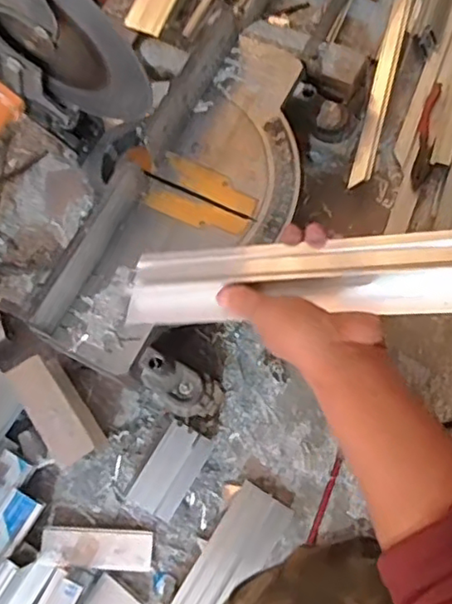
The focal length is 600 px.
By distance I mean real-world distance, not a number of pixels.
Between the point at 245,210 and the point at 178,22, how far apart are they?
16.60 inches

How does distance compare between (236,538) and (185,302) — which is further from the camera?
(236,538)

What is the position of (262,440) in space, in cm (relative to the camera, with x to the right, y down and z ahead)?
(4.9, 17.8, 79.9)

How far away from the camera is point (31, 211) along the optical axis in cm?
93.6

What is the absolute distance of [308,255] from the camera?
0.489 metres

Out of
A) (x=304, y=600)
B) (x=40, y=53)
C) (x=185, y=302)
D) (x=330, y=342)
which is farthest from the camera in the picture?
(x=40, y=53)

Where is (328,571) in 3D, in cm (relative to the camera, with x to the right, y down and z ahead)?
(6.6, 17.0, 39.5)

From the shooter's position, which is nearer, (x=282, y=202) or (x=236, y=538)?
(x=282, y=202)

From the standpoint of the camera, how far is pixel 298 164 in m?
0.751

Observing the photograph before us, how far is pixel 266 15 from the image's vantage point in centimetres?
98.4

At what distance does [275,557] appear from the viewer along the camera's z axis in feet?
2.443

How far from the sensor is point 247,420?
808 millimetres

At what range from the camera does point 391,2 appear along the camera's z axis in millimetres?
964

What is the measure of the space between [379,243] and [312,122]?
0.413 m

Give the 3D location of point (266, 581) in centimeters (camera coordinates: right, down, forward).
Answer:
(2.5, 16.8, 37.9)

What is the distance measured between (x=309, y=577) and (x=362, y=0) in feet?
2.985

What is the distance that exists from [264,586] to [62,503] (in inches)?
19.52

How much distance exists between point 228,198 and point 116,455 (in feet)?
1.195

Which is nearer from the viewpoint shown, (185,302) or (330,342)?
(330,342)

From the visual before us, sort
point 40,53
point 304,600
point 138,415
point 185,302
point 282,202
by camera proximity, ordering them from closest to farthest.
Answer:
point 304,600 → point 185,302 → point 40,53 → point 282,202 → point 138,415

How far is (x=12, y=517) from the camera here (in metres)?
0.761

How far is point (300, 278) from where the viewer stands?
0.478 metres

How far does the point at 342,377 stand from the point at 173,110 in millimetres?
474
